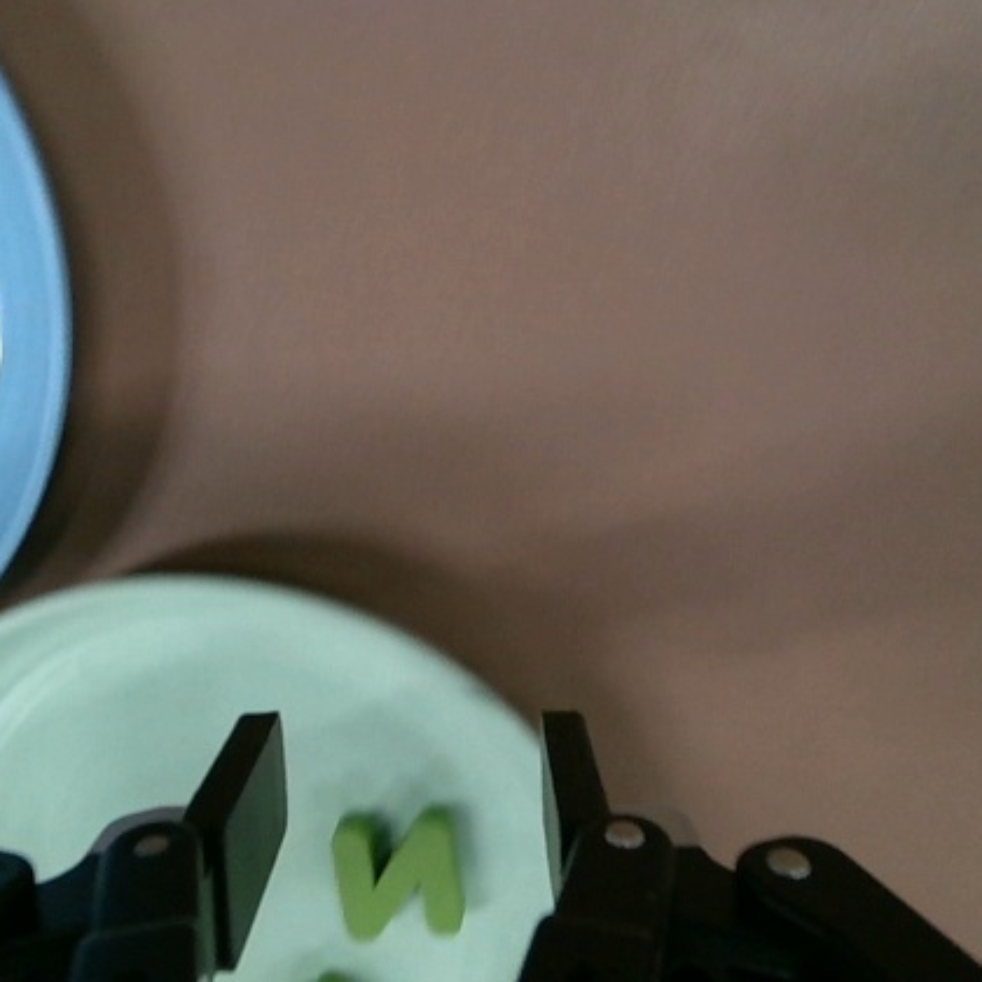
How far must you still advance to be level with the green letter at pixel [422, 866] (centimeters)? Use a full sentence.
The approach-axis offset between the TCP and the green letter at pixel [422, 866] is 5.0 centimeters.

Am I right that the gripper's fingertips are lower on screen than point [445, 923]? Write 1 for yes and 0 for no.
0.

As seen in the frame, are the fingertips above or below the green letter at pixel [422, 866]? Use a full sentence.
In the frame, the fingertips are above the green letter at pixel [422, 866].

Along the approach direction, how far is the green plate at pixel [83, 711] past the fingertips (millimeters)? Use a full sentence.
Along the gripper's pointing direction, the green plate at pixel [83, 711] lies ahead of the fingertips by 63 millimeters.

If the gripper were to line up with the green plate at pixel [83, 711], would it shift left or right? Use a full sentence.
To grasp the green plate at pixel [83, 711], the jaws have to slide left.

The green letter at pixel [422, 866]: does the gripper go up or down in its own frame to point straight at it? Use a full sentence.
In the tool frame, pointing straight at the green letter at pixel [422, 866] requires the gripper to move down.

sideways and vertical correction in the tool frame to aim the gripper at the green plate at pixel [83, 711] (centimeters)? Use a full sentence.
In the gripper's own frame, pointing the fingers straight at the green plate at pixel [83, 711] calls for a shift of 8.7 centimeters left and 2.0 centimeters down.

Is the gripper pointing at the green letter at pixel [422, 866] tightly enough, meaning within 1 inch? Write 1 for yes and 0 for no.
0

